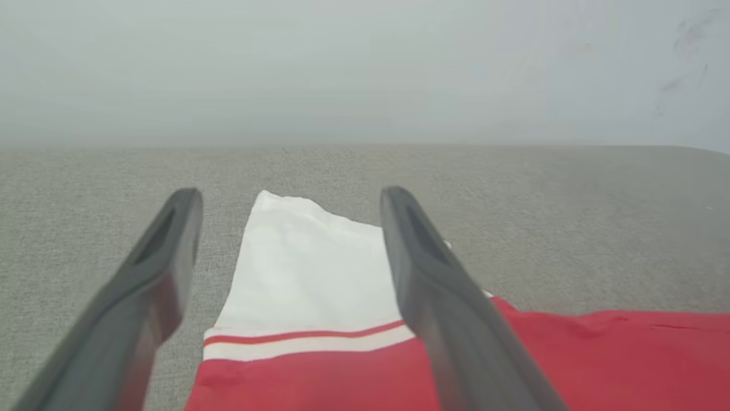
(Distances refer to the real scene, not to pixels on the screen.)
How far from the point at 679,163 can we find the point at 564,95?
200mm

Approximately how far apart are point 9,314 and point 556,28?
67.2 centimetres

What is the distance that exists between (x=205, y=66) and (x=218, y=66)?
1.5cm

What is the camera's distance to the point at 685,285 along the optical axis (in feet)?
1.180

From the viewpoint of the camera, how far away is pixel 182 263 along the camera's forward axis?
0.084m

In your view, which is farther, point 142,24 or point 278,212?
point 142,24

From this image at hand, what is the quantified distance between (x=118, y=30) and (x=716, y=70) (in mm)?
896

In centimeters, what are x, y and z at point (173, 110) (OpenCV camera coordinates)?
(-23.4, -11.6, 52.2)

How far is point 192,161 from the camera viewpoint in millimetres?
377

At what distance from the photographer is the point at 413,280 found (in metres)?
0.085

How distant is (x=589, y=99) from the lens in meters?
0.729

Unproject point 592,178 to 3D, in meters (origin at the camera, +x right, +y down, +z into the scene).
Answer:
(0.224, -0.028, 0.478)

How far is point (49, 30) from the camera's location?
423mm

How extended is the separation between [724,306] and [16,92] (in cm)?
67.9

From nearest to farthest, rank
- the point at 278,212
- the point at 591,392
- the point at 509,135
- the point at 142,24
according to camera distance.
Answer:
the point at 591,392 < the point at 278,212 < the point at 142,24 < the point at 509,135

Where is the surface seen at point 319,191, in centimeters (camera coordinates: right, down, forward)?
(-3.7, -1.2, 36.6)

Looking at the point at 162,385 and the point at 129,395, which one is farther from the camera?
the point at 162,385

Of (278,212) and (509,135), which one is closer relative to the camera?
(278,212)

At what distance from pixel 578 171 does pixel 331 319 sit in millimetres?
334

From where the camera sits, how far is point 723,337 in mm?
320

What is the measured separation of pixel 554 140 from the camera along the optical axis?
764mm

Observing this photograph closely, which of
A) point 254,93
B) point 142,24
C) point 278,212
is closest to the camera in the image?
point 278,212

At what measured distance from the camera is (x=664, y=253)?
15.31 inches
